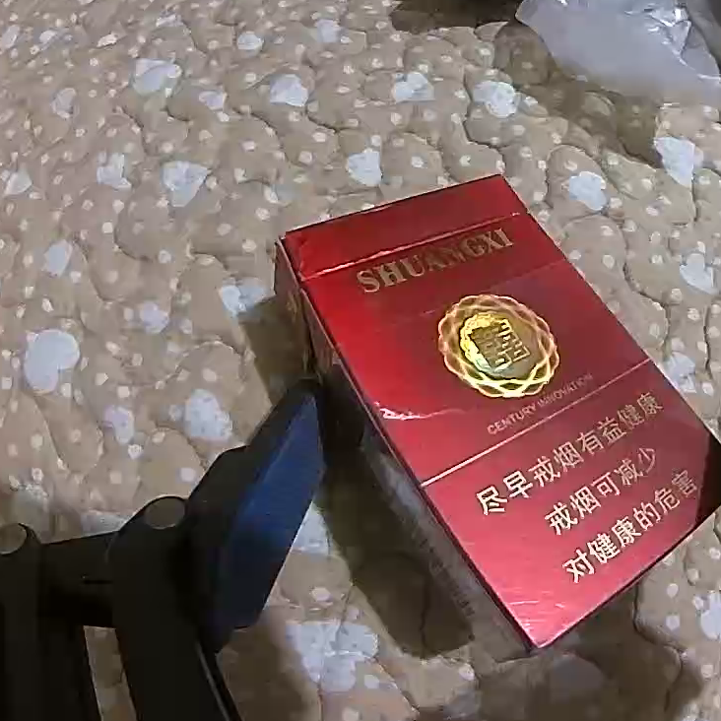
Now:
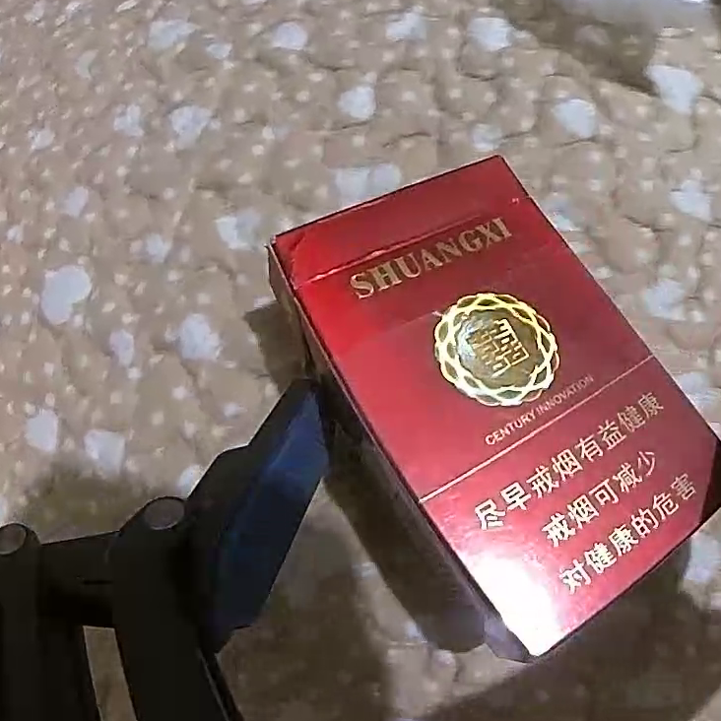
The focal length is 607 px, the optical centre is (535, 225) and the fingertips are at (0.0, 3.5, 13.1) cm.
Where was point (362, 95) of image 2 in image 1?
[369, 159]
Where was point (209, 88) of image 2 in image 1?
[203, 141]
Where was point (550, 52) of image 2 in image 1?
[558, 121]
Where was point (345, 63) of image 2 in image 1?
[350, 124]
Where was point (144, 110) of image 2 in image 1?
[130, 161]
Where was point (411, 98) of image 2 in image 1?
[419, 164]
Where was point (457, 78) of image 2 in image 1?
[466, 145]
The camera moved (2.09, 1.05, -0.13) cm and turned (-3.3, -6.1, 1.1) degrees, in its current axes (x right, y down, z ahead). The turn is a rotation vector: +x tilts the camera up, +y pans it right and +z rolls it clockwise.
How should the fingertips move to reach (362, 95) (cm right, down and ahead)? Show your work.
In image 1: (369, 159)
Lens distortion: small
Corrected for the turn = (369, 159) rotated by (3.3, 6.1, -1.1) degrees = (434, 128)
Parallax in x = 434 − 362 = 72 px
Pixels from centre = 434 − 535 = -101 px
Depth = (focal length × move right − pixels from centre × move ahead) / parallax = (607 × 2.09 − (-101) × (-0.13)) / 72 = (1268.63 − 13.13) / 72 = 1255.5 / 72 = 17.4 cm
Right of the camera ≈ -5.2 cm
Down from the camera ≈ -3.9 cm
Offset = (right, down, depth) − fingertips = (-5.2, -3.9, 17.4) − (0.0, 3.5, 13.1) = (-5.2, -7.4, 4.3) cm
Is that point where the fingertips would close? no
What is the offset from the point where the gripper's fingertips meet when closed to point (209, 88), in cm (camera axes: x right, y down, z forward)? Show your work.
In image 1: (203, 141)
Lens distortion: too large to triangulate
Depth ≈ 16.4 cm
Right of the camera ≈ -10.0 cm
Down from the camera ≈ -4.2 cm
Offset = (right, down, depth) − fingertips = (-10.0, -4.2, 16.4) − (0.0, 3.5, 13.1) = (-10.0, -7.7, 3.3) cm
Is that point where the fingertips would close? no
